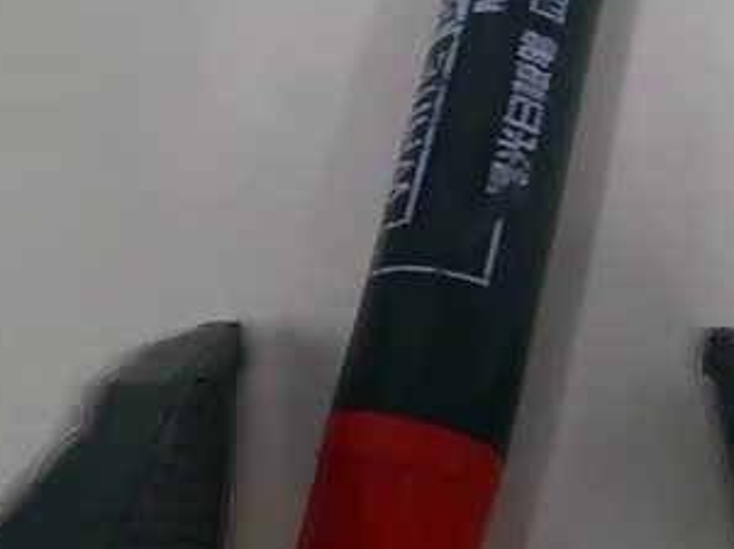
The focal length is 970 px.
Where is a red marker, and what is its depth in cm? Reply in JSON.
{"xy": [418, 435], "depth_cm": 9.0}
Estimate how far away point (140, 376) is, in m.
0.08
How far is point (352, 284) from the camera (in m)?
0.11
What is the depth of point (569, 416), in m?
0.10
